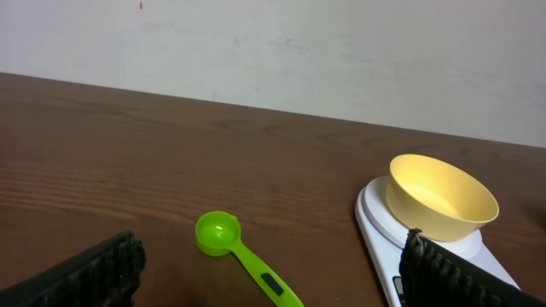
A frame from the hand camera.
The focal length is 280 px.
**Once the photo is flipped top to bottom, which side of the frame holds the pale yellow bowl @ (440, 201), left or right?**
right

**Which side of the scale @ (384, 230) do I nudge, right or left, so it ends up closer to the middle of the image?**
right

